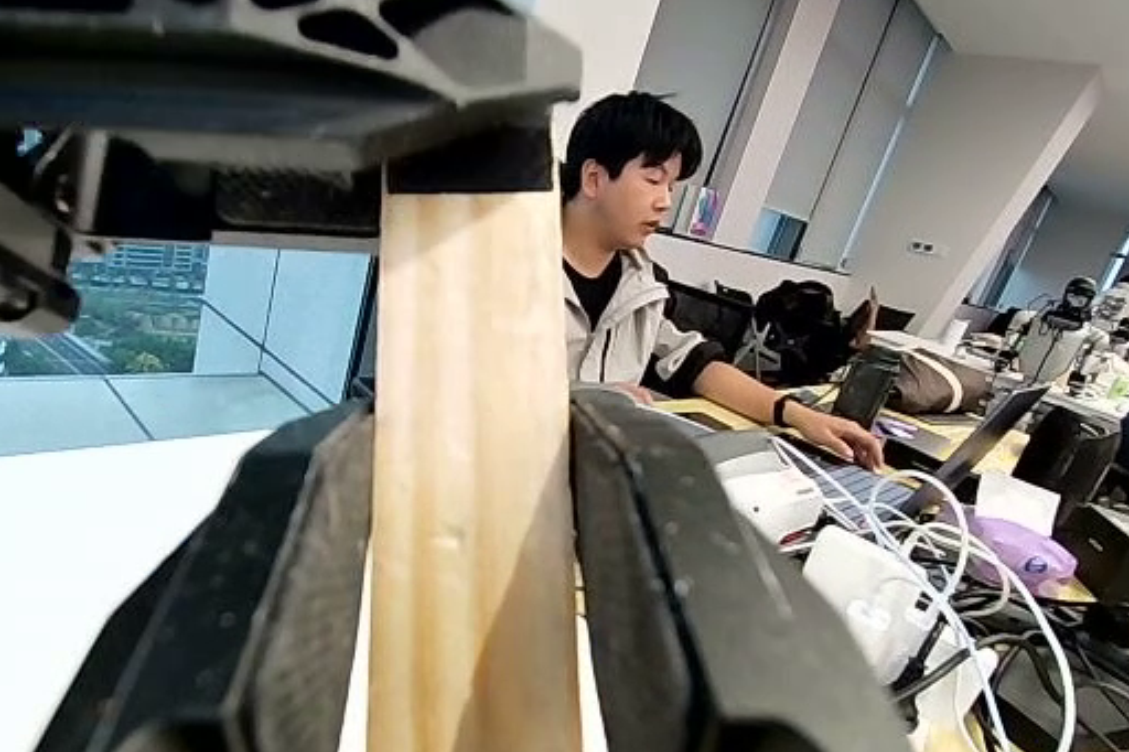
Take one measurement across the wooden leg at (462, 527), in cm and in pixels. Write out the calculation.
True size ≈ 2.7 cm
Opposite edges: (373, 527), (570, 527)
Size in pixels = 570 - 373 = 197 px
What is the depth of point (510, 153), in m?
0.10
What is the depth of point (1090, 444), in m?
0.90
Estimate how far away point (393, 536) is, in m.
0.09
